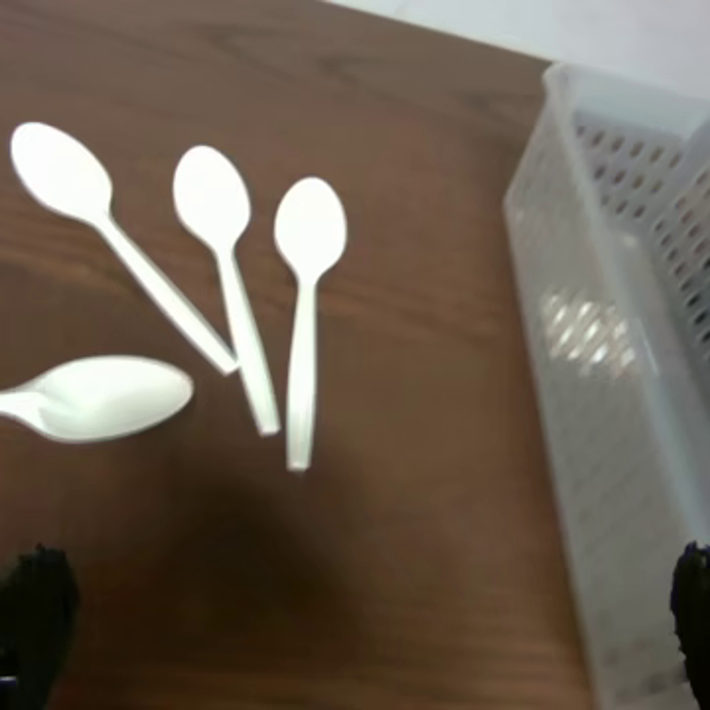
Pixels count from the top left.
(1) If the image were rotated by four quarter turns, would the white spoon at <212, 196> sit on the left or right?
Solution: left
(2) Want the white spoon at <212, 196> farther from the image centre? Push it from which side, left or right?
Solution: right
